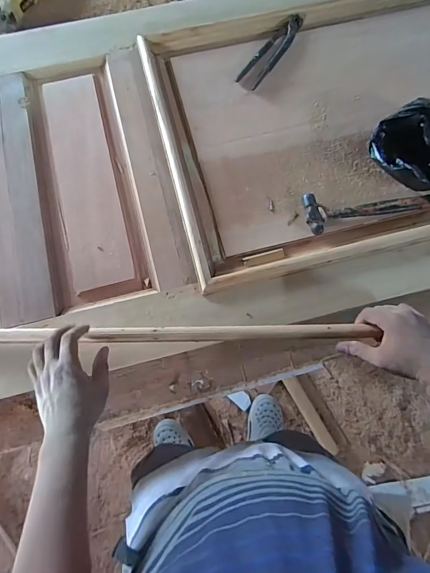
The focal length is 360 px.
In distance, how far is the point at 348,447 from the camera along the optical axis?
1.46 metres

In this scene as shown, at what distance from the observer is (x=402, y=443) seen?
1462 millimetres

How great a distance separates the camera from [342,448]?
1.46 metres

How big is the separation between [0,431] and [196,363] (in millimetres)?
377

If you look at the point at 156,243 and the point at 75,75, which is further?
the point at 75,75

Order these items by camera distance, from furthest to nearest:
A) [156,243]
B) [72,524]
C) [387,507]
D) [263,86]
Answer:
[387,507]
[263,86]
[156,243]
[72,524]

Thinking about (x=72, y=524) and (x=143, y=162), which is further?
(x=143, y=162)

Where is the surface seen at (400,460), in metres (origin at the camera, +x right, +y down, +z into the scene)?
(0.693, 0.644, 1.450)

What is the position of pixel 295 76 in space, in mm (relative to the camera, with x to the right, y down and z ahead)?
(177, -461, 754)

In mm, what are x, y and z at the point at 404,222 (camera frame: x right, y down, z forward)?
(362, -126, 695)

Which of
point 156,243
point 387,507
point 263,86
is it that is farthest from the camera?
point 387,507

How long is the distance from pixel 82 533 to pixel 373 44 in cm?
107.2

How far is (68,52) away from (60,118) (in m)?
0.19

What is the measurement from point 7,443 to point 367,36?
45.87 inches

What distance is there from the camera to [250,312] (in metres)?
0.63

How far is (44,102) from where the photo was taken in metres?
0.72

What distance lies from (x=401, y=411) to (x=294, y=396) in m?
0.42

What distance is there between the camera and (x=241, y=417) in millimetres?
1460

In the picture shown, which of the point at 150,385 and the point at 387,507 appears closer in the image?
the point at 150,385

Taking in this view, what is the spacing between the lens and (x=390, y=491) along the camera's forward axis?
143.9 centimetres

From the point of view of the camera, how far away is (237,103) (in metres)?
0.73

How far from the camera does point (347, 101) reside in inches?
29.59

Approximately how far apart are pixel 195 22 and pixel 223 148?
34.7 cm
